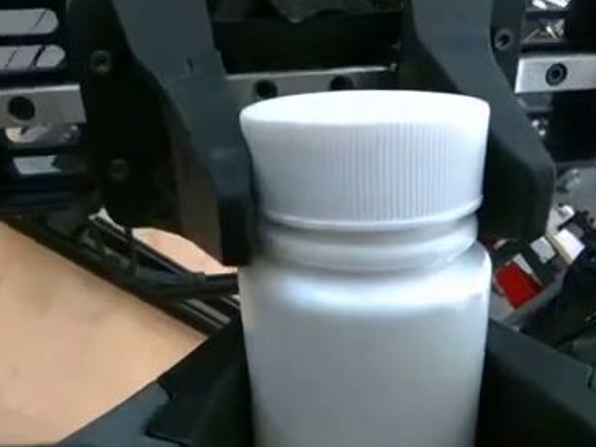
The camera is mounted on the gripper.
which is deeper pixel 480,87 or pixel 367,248 pixel 480,87
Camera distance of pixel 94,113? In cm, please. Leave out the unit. 12.3
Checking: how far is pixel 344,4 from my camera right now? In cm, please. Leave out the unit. 13.9
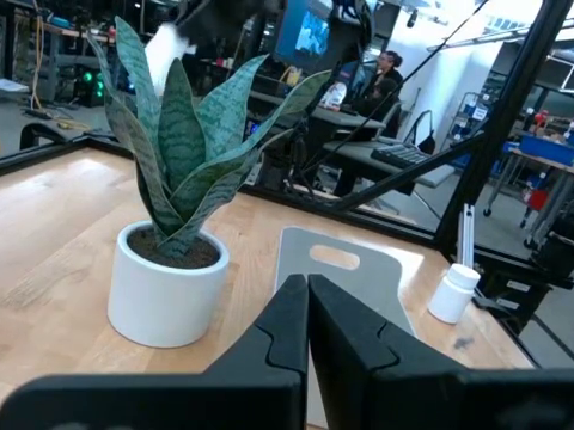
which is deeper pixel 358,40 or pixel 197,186 pixel 358,40
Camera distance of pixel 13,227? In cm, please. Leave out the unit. 40.5
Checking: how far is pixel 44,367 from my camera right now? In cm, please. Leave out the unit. 26.2
